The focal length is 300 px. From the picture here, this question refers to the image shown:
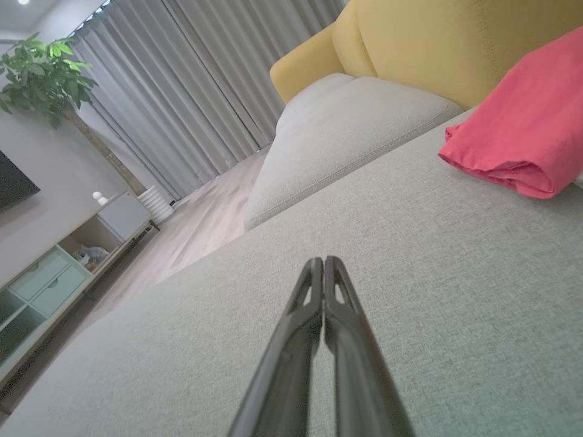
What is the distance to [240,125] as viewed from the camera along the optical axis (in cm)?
363.4

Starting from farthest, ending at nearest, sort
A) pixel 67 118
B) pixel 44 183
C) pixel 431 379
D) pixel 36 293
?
pixel 67 118 > pixel 44 183 > pixel 36 293 > pixel 431 379

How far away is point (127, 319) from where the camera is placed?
1.523ft

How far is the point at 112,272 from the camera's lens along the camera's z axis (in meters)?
2.762

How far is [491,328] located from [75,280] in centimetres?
255.8

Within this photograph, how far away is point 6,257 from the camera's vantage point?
84.41 inches

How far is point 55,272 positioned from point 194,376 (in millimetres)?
2332

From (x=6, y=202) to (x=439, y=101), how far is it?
9.336 ft

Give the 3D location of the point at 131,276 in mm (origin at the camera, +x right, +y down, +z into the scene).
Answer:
(-1170, 430, 2282)

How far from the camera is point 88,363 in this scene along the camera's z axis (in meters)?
0.413

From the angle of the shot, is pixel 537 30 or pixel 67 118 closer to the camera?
pixel 537 30

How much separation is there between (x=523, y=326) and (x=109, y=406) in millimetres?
363

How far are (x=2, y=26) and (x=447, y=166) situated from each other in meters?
4.310

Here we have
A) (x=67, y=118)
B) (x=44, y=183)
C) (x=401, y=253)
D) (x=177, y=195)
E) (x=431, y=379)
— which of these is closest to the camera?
(x=431, y=379)

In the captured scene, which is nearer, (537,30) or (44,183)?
(537,30)

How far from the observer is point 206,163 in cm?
385.7

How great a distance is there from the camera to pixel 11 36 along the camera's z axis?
10.284 feet

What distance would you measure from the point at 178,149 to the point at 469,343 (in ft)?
13.206

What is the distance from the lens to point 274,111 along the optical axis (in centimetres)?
353.9

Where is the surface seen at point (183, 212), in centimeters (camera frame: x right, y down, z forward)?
(-108.1, -5.2, 314.5)

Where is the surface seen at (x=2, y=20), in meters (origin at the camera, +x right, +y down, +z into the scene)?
(-2.650, -1.813, 2.942)

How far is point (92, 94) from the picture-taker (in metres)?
3.592

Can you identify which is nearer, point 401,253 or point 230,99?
point 401,253
